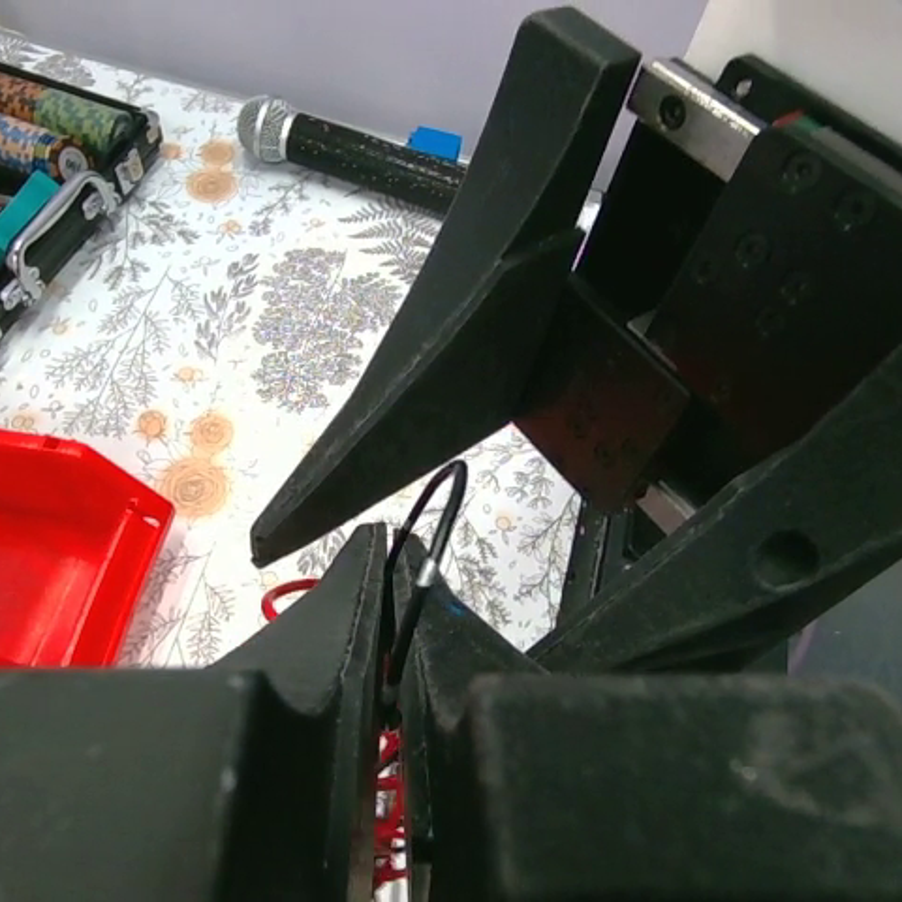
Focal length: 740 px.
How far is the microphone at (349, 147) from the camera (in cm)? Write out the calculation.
Actual size ≈ 4.0 cm
Edges: (339, 178), (356, 130)
Size in the image = √((356 - 339)² + (178 - 130)²) = 51 px
Distance from the camera = focal length × actual size / size in the image = 740 × 4.0 / 51 = 58.0 cm
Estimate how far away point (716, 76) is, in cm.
13.3
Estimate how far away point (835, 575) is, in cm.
10.7
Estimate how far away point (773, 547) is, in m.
0.113
